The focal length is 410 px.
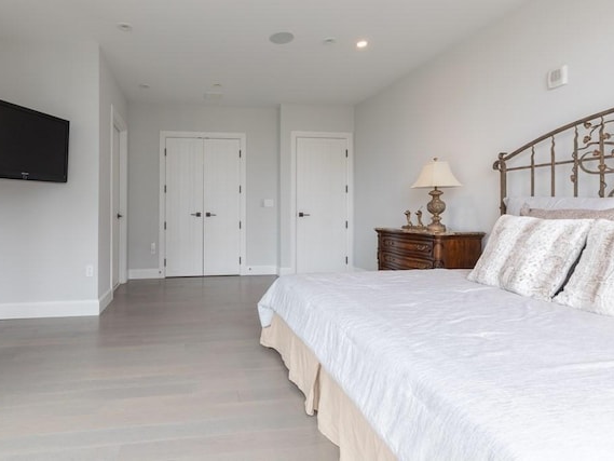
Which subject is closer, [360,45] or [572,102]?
[572,102]

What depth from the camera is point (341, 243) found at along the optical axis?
6.12 meters

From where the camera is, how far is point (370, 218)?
5508 millimetres

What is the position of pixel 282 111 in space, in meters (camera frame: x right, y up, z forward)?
(-0.36, 1.70, 5.84)

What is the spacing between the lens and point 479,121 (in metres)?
3.46

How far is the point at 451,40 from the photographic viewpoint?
3.64m

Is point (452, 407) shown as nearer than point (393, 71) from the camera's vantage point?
Yes

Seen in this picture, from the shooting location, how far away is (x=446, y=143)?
3.90m

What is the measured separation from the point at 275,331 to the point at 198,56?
9.31ft

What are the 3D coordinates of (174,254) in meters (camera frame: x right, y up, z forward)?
(-1.92, -0.34, 5.84)

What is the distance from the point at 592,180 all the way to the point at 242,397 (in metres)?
2.38

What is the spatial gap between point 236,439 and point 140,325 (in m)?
2.02

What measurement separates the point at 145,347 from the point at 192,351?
365 mm

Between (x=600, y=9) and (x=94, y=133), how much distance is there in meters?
3.90

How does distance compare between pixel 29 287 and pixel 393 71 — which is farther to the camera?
pixel 393 71

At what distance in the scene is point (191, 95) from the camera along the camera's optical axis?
17.4 ft

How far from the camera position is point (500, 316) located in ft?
4.97

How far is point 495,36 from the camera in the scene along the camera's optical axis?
3266mm

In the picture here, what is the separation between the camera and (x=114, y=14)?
10.2 feet

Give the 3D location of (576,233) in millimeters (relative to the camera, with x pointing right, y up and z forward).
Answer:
(1214, -15, 1870)

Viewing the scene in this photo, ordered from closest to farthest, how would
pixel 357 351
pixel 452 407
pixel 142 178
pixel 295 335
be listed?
pixel 452 407
pixel 357 351
pixel 295 335
pixel 142 178

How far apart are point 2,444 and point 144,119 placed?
4856mm

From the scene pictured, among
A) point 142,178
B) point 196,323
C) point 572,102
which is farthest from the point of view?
point 142,178
